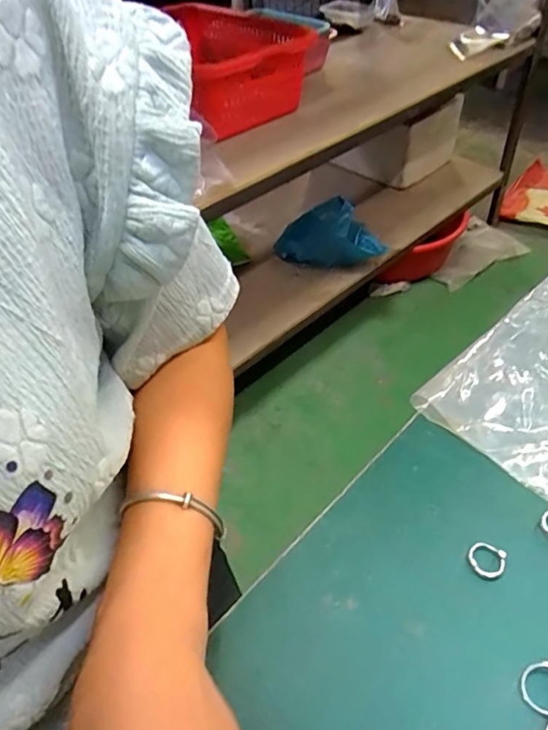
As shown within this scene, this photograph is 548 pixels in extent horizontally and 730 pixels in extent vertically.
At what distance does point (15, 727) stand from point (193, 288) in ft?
0.80

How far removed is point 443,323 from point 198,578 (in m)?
1.32

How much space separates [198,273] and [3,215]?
0.15 metres

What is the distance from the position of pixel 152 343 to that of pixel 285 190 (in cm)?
148.7

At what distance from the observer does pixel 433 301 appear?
4.991ft

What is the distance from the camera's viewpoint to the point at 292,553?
0.31 meters

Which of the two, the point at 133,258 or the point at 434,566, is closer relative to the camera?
the point at 133,258

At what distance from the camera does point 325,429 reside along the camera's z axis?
50.08 inches

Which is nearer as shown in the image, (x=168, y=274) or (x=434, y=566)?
(x=168, y=274)

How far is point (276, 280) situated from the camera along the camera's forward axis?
4.528 feet

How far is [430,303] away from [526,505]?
4.116ft

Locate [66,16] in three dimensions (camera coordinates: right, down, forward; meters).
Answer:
(-0.075, -0.126, 0.191)

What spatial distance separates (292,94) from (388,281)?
63.8 cm

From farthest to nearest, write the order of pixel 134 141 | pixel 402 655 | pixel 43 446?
1. pixel 402 655
2. pixel 134 141
3. pixel 43 446

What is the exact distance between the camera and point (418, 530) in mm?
319

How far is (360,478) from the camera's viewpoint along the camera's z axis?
13.72 inches

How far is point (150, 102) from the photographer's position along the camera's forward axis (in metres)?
0.22

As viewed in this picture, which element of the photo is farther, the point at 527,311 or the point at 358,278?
the point at 358,278

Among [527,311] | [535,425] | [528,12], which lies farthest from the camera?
[528,12]

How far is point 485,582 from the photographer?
11.67 inches

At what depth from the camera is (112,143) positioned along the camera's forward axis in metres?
0.21

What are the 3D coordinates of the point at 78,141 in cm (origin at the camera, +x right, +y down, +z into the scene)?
(-8.0, -9.1, 21.6)

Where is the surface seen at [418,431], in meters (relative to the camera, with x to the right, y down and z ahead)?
(0.102, 0.047, 0.370)
